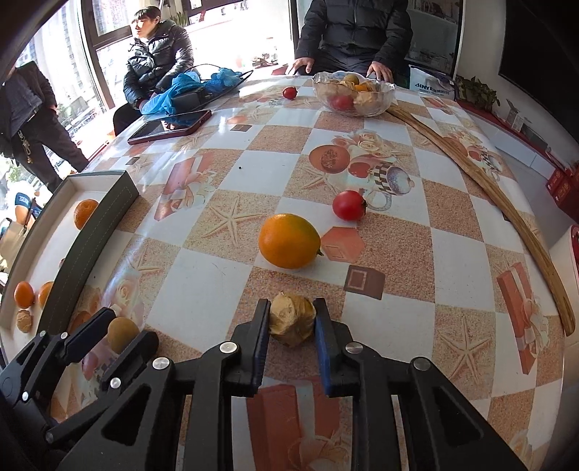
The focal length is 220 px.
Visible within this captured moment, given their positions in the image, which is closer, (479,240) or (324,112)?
(479,240)

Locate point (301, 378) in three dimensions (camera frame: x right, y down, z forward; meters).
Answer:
(0.005, 0.072, 0.108)

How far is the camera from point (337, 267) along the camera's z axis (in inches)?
5.66

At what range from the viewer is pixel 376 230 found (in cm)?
15.8

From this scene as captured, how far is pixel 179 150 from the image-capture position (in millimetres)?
248

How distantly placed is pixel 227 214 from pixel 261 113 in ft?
0.675

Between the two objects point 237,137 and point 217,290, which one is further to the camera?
point 237,137

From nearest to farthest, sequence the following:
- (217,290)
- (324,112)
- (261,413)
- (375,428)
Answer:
(375,428) < (261,413) < (217,290) < (324,112)

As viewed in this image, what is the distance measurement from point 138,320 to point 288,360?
0.111 metres

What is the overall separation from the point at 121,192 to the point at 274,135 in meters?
0.187

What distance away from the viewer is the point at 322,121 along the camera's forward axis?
0.854 feet

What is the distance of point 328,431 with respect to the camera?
89 mm

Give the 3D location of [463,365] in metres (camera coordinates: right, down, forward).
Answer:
(0.111, 0.076, 0.097)

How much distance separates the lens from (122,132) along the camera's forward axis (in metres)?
0.333

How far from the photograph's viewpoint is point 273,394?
0.338 feet

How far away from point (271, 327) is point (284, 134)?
0.722 ft

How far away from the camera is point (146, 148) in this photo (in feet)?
0.893

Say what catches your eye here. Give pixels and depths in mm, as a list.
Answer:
- small red tomato-like fruit [349, 205]: 151 mm
- crumpled tan walnut-like fruit [291, 319]: 100 mm
- crumpled blue bag [188, 89]: 314 mm
- red-cased tablet [170, 127]: 288 mm
- table [467, 254]: 141 mm
- lone red fruit [290, 92]: 305 mm
